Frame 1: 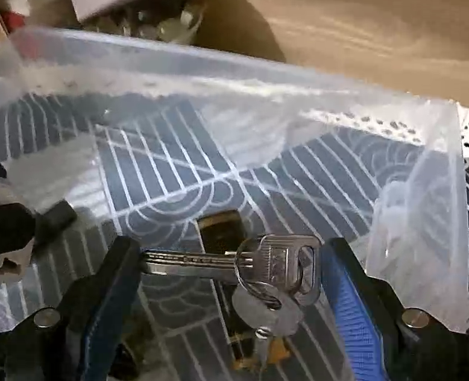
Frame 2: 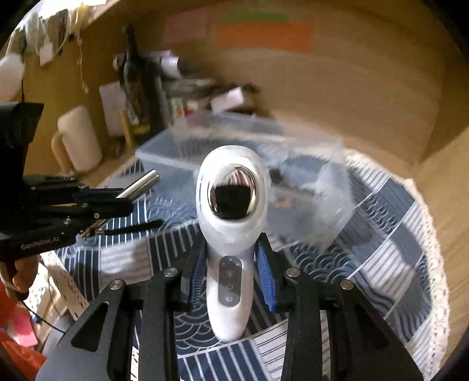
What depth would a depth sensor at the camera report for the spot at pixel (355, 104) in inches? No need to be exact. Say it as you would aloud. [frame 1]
Six inches.
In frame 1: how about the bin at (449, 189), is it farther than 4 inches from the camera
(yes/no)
Yes.
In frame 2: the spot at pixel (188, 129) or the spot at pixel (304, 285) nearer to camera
The spot at pixel (304, 285).
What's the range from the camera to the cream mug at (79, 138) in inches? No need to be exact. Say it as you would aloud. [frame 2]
Eleven inches.
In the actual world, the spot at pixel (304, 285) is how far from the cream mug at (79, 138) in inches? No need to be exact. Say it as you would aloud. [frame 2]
Eighteen inches.
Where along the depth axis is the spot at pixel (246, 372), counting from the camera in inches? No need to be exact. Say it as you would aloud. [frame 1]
Six inches.
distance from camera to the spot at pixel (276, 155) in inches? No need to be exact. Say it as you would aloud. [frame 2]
Thirteen inches.
